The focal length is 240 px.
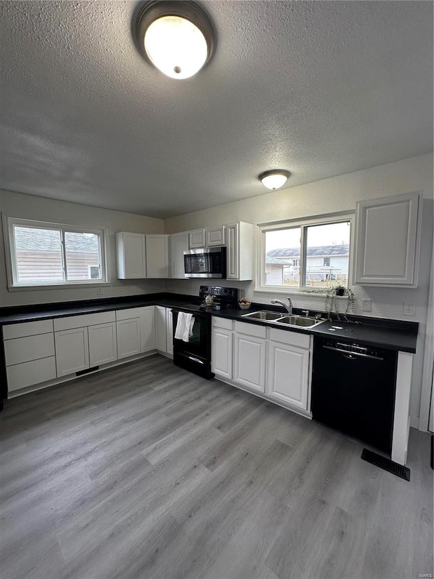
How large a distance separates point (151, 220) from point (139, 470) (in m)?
4.05

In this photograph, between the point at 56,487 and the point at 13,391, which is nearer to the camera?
the point at 56,487

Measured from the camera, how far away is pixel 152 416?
2.44 m

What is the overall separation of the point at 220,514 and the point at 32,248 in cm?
380

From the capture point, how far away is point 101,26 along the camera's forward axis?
3.39ft

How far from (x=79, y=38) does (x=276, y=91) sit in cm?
104

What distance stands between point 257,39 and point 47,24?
916mm

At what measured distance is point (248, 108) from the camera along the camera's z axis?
158 centimetres

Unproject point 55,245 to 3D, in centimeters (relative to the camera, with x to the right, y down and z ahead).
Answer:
(-241, -66, 358)

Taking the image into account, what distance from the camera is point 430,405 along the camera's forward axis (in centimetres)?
219

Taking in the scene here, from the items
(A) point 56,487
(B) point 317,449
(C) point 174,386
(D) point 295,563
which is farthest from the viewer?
(C) point 174,386

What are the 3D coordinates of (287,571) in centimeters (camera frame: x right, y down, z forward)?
(35, 140, 119)

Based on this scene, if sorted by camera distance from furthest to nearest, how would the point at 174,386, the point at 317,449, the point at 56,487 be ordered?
the point at 174,386, the point at 317,449, the point at 56,487

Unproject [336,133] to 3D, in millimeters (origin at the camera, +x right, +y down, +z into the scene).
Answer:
(922, -1201, 1847)

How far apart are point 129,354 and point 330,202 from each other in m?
3.50

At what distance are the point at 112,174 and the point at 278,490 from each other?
127 inches

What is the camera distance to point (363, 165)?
7.86 ft

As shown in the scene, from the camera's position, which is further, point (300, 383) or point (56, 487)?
point (300, 383)

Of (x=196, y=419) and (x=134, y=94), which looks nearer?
(x=134, y=94)

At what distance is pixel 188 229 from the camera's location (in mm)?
4418

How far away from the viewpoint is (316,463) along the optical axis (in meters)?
1.85

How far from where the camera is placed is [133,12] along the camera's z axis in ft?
3.23

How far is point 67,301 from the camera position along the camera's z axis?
3.67 meters
